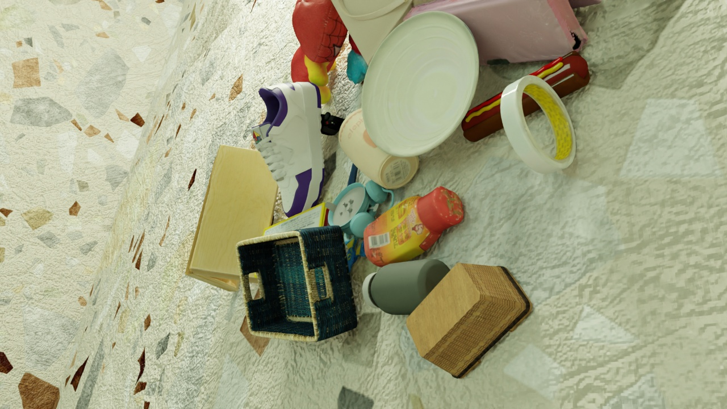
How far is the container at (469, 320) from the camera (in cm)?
51.1
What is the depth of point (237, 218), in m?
0.93
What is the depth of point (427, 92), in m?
0.61
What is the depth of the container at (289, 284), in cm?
73.7
